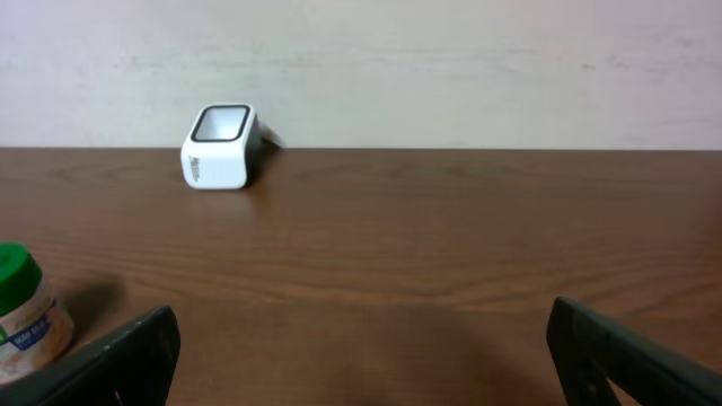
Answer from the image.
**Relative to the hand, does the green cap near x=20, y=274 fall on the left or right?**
Left, I think.

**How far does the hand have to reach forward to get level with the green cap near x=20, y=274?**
Approx. 5.2 in.

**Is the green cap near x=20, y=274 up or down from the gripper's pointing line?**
Go down.

